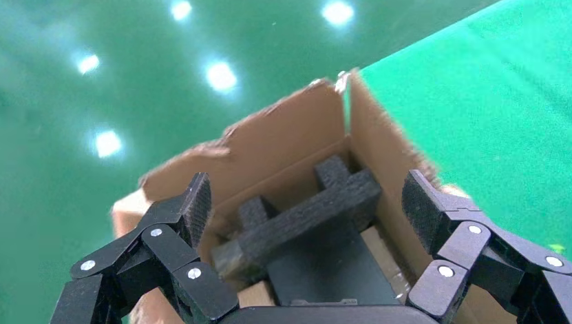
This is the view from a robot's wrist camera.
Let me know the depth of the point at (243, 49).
60.0 centimeters.

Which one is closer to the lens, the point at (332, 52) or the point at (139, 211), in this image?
The point at (139, 211).

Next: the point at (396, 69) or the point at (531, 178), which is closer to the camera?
The point at (531, 178).

